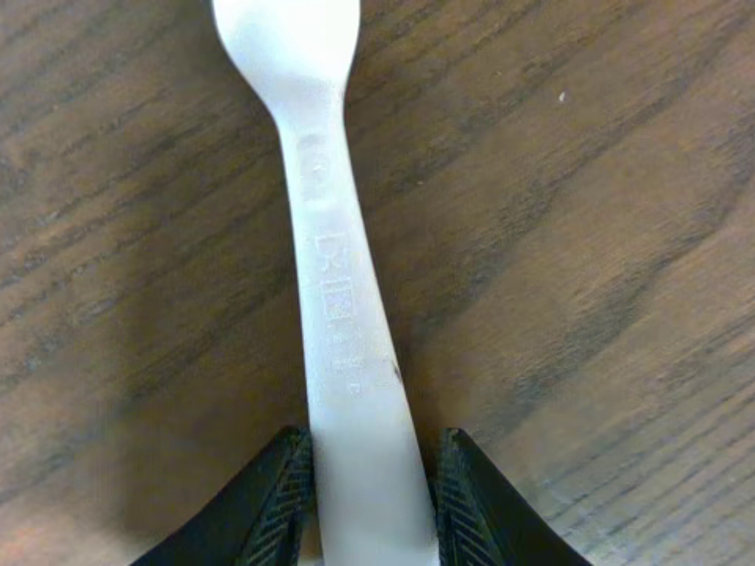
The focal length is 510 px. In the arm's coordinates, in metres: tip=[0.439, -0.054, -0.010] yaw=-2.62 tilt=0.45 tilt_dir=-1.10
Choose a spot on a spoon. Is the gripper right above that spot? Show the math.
Spoon: pixel (290, 38)
Where the gripper would land: (370, 467)
Error right in the picture ≈ -0.015 m
Error up in the picture ≈ 0.078 m
Picture right, in the arm's axes = (cos(yaw), sin(yaw)) = (cos(-2.62), sin(-2.62)) = (-0.867, -0.498)
Picture up, in the arm's axes = (-sin(yaw), cos(yaw)) = (0.498, -0.867)
Move = error right * picture right + error up * picture up = -0.015 * (-0.867, -0.498) + 0.078 * (0.498, -0.867) = (0.052, -0.060) m
Target = tip + move = (0.439, -0.054) + (0.052, -0.060) = (0.491, -0.114) m
Length of the move = sqrt(0.052^2 + (-0.060)^2) = 0.079 m
Lined up (within 0.02 m)? 0.079 >= 0.02, so no
